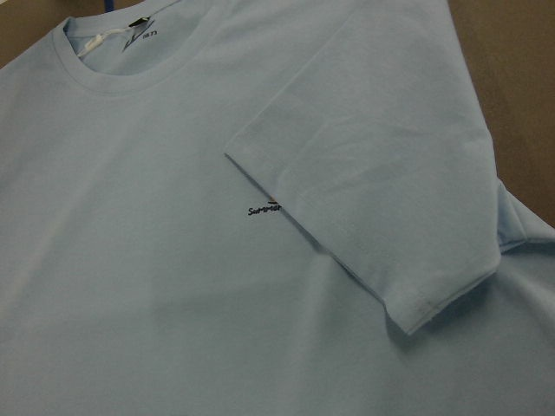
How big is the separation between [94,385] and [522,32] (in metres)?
0.358

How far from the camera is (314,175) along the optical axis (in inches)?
10.24

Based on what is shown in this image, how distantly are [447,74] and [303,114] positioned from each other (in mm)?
94

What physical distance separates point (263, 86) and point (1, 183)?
0.252 metres

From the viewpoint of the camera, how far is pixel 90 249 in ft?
0.994

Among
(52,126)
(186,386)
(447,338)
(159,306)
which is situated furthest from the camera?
(52,126)

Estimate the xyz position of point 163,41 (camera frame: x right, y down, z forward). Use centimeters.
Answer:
(-9.8, -14.2, 34.3)

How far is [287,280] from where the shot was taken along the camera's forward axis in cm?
24.8

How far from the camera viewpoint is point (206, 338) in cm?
25.3

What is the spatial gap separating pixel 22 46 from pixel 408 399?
1.525 ft

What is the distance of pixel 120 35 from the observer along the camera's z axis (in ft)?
1.189

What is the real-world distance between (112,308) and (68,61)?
9.45 inches

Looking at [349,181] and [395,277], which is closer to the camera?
[395,277]

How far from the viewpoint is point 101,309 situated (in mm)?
284

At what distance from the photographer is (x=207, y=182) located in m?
0.287

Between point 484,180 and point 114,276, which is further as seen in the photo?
point 114,276

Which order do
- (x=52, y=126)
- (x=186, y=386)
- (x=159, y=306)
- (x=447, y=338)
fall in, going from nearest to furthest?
(x=447, y=338)
(x=186, y=386)
(x=159, y=306)
(x=52, y=126)

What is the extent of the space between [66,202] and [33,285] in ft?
0.226

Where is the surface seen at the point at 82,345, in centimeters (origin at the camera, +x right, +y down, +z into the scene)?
(-13.7, 9.7, 28.1)

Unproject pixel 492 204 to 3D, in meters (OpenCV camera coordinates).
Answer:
(0.115, -0.001, 0.215)

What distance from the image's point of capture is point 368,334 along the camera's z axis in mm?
224

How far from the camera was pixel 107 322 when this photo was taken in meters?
0.280

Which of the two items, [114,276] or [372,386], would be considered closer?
[372,386]
